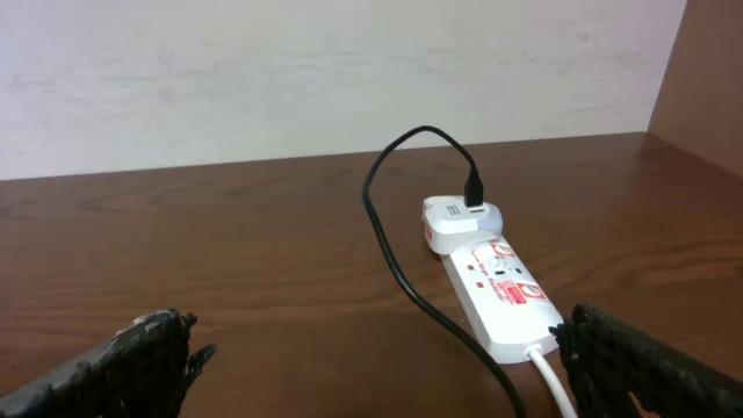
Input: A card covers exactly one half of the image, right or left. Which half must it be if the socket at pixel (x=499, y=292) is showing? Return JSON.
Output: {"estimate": "left"}
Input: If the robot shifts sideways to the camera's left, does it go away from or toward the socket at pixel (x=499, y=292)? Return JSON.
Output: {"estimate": "away from"}
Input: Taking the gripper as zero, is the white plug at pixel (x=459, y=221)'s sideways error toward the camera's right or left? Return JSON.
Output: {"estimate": "right"}
